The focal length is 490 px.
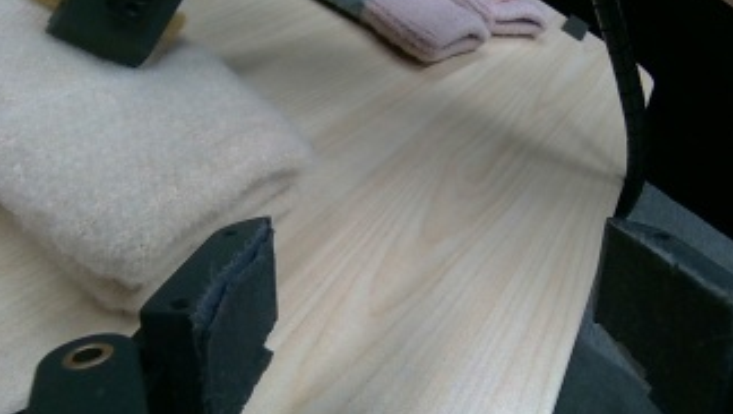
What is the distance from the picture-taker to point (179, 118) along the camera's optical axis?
158 millimetres

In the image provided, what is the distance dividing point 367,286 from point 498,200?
8.9 centimetres

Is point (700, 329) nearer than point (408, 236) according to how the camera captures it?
Yes

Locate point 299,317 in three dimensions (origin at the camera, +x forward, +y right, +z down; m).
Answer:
(0.152, -0.020, 0.034)

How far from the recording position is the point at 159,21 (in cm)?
14.9

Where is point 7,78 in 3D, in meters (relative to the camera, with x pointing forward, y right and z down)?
(0.143, -0.100, -0.036)

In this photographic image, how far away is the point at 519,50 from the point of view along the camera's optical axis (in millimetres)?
349

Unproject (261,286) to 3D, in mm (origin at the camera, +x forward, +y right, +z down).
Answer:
(88, -19, 14)

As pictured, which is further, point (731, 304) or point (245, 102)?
point (245, 102)

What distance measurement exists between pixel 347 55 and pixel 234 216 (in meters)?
0.139

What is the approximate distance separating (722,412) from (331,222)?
0.134 metres

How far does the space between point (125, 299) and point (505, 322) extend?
0.125m

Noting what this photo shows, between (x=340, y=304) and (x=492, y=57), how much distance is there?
231mm

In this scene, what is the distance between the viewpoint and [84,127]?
5.66 inches

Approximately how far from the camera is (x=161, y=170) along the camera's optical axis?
14.5cm

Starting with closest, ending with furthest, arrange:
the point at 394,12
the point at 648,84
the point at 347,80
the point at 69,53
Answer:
the point at 69,53, the point at 347,80, the point at 394,12, the point at 648,84

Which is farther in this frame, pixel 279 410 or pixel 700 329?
pixel 279 410

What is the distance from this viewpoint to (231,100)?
17.2 cm

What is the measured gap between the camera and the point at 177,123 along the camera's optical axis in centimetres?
15.7

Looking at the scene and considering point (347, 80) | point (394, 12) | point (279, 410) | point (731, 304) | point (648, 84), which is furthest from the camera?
point (648, 84)

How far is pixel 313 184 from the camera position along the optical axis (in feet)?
0.630

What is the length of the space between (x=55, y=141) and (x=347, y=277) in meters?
0.093

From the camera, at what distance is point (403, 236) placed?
0.623 feet
